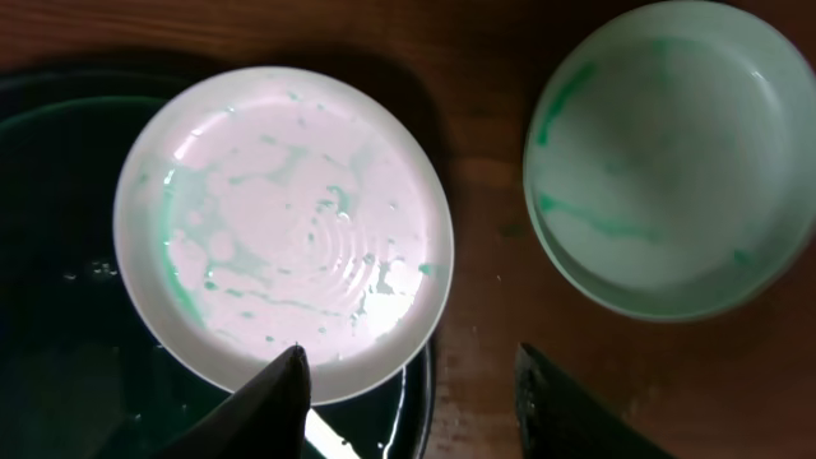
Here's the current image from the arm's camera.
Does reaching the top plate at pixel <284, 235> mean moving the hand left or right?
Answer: left
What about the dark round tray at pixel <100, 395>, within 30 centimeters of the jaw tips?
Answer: yes
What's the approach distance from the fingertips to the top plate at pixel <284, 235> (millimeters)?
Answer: 140 millimeters
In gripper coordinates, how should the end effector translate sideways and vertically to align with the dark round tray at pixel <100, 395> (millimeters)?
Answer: left: 188 millimeters, down: 128 millimeters
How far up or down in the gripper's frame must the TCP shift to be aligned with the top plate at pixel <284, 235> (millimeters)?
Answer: down: 31 millimeters
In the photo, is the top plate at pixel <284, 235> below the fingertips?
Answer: no
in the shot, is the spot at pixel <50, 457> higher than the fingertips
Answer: no
